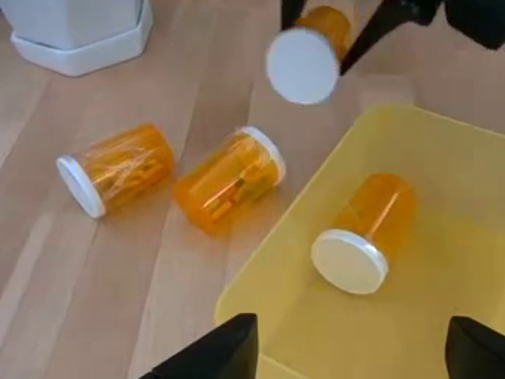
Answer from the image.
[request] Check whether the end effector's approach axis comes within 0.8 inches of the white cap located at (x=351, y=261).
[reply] No
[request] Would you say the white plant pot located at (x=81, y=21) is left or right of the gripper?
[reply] Left
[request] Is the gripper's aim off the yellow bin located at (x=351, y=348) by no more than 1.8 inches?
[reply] No
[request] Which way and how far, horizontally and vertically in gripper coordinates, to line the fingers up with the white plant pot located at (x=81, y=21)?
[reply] 8 inches left / 4 inches up
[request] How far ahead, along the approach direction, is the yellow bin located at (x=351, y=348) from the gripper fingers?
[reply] 6 inches
